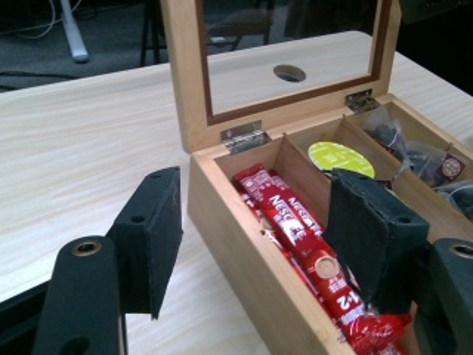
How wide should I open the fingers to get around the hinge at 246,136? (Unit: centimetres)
2.0 cm
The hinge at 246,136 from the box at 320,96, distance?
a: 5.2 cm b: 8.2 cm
b
